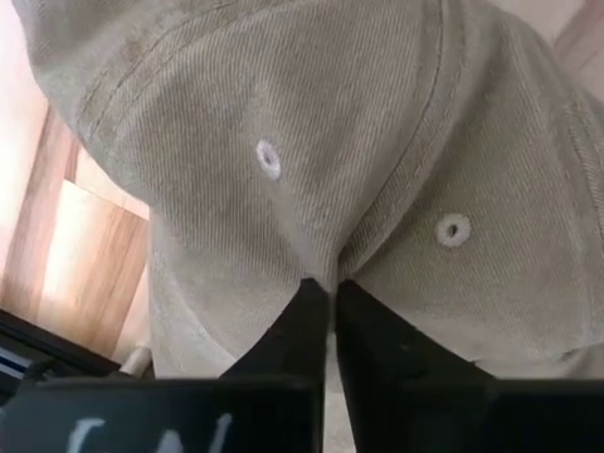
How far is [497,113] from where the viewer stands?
0.352ft

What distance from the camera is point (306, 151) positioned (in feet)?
0.31

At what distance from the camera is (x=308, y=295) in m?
0.09

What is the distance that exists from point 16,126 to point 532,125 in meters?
0.19

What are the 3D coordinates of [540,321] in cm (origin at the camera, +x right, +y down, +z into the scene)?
(7.1, 2.8, 12.1)

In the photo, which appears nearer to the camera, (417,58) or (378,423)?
(378,423)

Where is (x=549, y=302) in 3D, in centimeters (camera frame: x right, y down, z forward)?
(7.2, 2.2, 11.9)

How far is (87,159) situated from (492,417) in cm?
17.7

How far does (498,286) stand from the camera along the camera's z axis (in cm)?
11.7

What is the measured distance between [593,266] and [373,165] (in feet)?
0.24

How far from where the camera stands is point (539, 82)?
0.350 ft

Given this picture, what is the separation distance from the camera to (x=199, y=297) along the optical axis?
0.401 feet

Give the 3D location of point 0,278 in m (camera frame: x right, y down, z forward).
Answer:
(-0.160, 0.028, 0.211)

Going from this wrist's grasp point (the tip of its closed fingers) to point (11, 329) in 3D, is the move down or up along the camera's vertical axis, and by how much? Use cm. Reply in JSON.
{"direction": "down", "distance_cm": 3.6}

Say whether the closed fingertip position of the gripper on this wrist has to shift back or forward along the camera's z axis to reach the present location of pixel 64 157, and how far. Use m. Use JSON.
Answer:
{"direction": "forward", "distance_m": 0.061}

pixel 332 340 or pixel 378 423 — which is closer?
pixel 378 423

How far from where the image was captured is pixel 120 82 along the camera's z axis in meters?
0.11

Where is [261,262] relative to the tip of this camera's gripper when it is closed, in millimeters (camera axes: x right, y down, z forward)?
(-19, -10, 1)

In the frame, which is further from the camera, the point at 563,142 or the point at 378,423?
the point at 563,142

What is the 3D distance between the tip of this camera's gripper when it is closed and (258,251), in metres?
0.02

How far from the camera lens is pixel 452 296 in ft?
0.39

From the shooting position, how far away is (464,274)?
0.379 feet

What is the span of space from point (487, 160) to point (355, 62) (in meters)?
0.04

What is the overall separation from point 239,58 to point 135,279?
139 millimetres

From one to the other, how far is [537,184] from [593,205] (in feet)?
0.05
